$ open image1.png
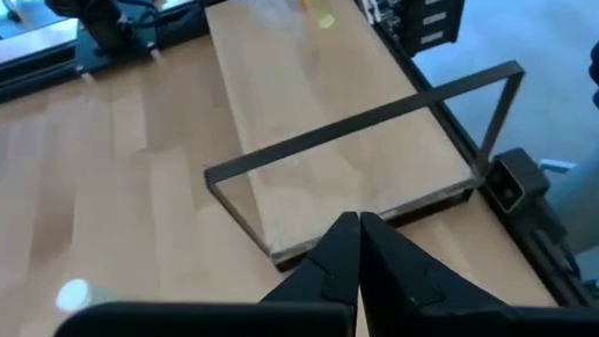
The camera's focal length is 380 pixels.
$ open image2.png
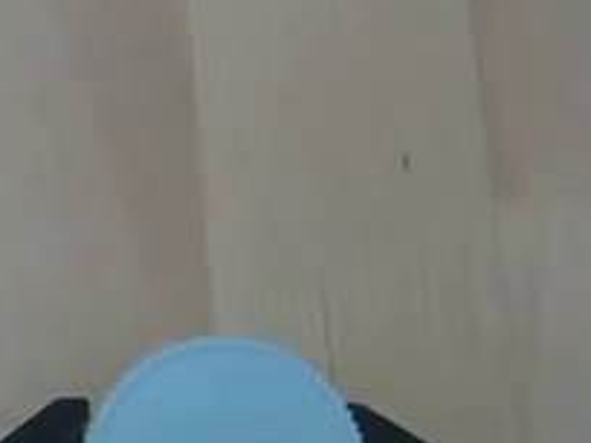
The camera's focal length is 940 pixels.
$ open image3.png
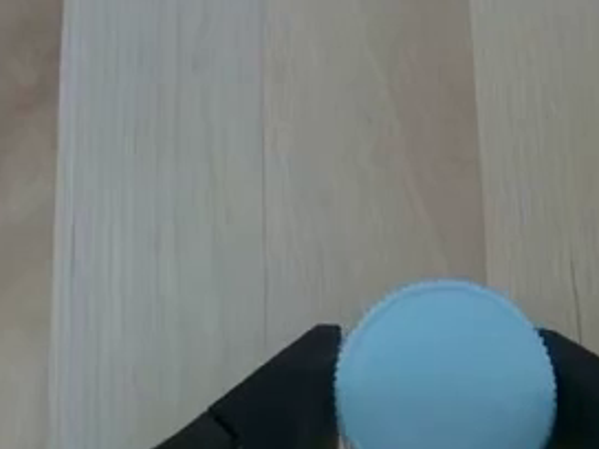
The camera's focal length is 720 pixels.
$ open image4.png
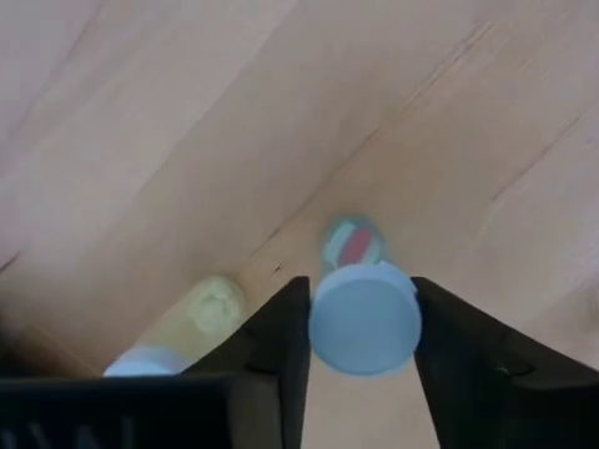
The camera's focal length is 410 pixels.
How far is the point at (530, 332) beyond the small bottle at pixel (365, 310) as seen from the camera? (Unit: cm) 6.1
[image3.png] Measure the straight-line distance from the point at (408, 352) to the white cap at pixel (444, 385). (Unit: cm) 0.6
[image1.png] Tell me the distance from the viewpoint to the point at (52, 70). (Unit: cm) 59.8
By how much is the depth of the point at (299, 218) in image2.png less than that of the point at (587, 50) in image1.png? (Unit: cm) 133.1
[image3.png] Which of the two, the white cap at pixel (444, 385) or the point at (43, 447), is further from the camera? point at (43, 447)
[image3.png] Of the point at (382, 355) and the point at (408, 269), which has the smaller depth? point at (382, 355)
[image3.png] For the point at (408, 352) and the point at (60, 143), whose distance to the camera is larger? point at (60, 143)
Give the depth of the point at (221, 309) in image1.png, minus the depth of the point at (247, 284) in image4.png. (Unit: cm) -12.6
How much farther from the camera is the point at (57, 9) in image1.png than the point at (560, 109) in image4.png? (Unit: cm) 38.5
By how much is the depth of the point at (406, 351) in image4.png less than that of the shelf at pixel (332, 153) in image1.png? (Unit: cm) 28.5
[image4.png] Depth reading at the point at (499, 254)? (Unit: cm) 14.5
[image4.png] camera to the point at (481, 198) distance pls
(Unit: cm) 14.0
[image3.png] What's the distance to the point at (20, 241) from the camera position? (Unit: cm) 16.2
